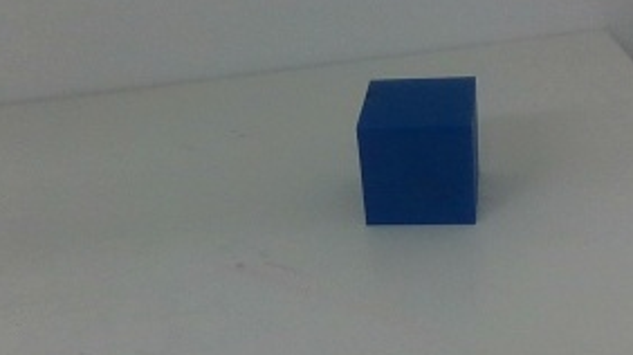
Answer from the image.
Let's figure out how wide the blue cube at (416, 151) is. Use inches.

About 2.0 inches, judging by the image.

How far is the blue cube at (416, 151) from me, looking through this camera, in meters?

Depth: 0.431 meters.

